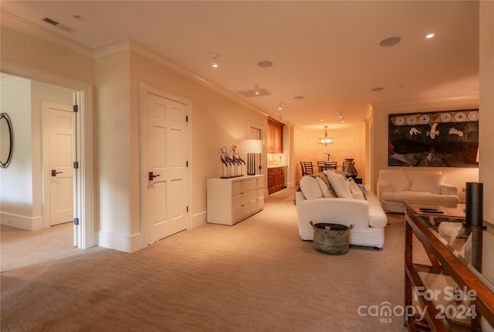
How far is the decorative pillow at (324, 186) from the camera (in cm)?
356.3
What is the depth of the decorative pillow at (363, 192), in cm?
411.5
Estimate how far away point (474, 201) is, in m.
1.43
